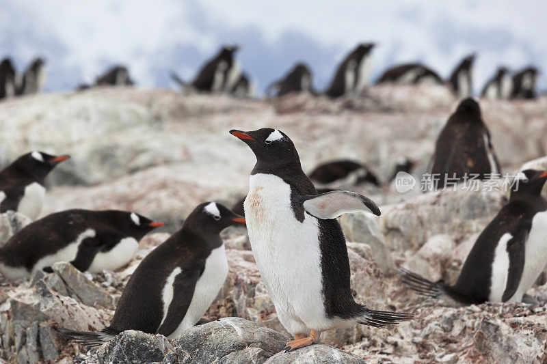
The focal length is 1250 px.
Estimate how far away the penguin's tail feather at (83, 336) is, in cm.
736.3
